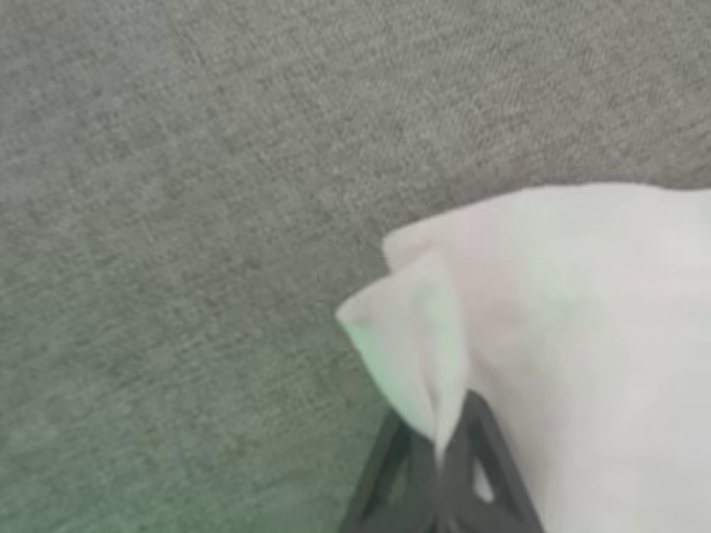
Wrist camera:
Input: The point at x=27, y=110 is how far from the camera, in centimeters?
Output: 12.7
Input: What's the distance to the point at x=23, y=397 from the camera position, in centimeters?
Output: 11.5
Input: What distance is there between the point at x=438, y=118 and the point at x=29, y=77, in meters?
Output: 0.071
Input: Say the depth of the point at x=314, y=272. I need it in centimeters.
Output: 12.0
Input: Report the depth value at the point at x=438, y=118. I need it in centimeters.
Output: 12.8
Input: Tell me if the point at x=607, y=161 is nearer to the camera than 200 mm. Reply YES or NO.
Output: YES
